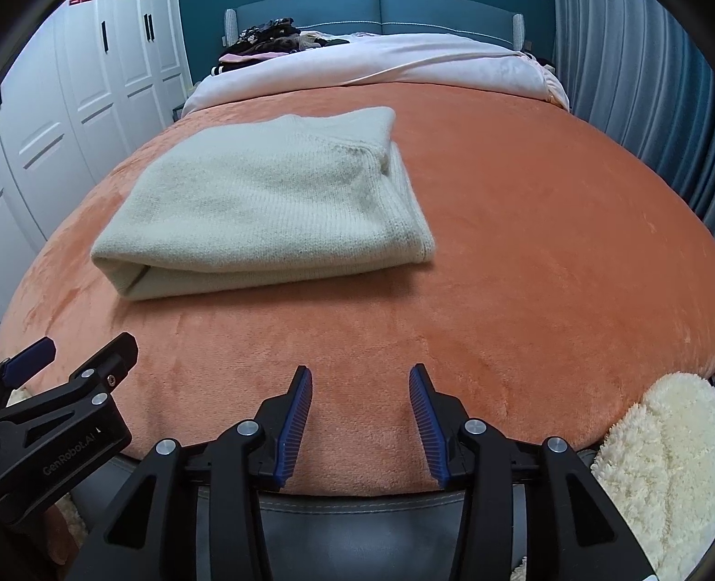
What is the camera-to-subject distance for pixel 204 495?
101mm

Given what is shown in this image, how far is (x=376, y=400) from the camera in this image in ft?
0.431

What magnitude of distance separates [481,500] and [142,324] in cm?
21.7

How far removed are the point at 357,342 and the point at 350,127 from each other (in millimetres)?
174

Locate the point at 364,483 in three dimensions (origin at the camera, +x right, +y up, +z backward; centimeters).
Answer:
(0.3, -9.0, -11.1)

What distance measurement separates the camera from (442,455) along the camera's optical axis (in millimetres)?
67

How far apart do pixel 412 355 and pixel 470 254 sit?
0.093m

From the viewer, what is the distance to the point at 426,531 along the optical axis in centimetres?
10.0

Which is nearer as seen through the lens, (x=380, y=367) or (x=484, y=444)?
(x=484, y=444)

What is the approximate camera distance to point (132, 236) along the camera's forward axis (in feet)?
0.462

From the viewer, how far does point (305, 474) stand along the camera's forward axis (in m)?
0.112

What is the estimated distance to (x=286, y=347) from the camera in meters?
0.150

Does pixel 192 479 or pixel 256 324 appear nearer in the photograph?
pixel 192 479

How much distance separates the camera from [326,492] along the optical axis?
0.111 metres

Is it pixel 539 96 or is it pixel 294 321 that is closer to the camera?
pixel 294 321

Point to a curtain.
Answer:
(634,87)

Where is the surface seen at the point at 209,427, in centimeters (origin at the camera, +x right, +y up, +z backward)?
(-7.7, -7.0, -12.1)

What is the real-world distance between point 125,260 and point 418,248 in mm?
189
